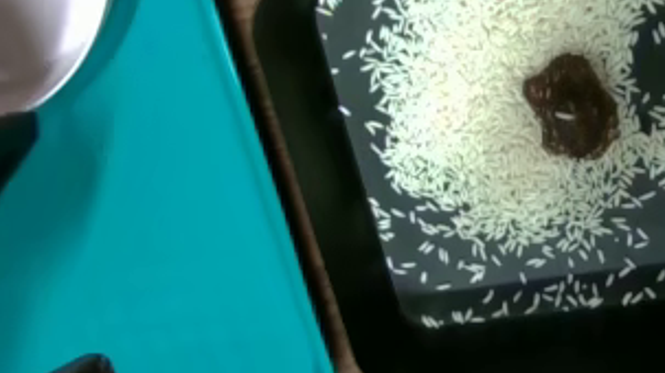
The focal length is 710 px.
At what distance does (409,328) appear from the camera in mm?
344

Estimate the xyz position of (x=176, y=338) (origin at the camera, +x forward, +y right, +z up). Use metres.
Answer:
(0.391, -0.077, -0.077)

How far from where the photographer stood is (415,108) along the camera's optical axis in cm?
29.9

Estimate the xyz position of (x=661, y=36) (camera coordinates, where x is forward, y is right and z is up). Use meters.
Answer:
(0.256, 0.127, 0.058)

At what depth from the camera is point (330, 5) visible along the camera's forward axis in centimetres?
29.5

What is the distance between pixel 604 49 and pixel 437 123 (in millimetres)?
75

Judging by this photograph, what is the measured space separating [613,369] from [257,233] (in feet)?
0.57

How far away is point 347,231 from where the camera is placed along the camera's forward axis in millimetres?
328

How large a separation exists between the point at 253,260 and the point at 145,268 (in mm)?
59

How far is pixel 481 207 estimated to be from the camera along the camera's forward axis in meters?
0.31

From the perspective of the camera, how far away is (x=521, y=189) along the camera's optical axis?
29.6 centimetres

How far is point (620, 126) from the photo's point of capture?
0.898 feet

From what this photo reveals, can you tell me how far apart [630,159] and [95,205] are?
0.26 m

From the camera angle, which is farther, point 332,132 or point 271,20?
point 332,132

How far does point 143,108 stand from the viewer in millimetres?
345

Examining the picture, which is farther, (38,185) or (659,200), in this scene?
(38,185)

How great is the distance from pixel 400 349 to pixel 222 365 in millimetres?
99

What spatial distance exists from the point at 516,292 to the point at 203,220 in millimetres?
152

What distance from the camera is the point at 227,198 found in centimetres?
34.9

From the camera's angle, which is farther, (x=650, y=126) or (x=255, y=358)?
(x=255, y=358)

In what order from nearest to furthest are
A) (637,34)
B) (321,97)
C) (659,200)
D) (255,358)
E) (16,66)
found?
1. (637,34)
2. (659,200)
3. (321,97)
4. (16,66)
5. (255,358)

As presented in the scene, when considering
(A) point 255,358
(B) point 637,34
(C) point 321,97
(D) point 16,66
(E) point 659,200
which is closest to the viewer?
(B) point 637,34

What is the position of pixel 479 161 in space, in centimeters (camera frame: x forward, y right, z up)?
(29.8, 6.3, 1.1)
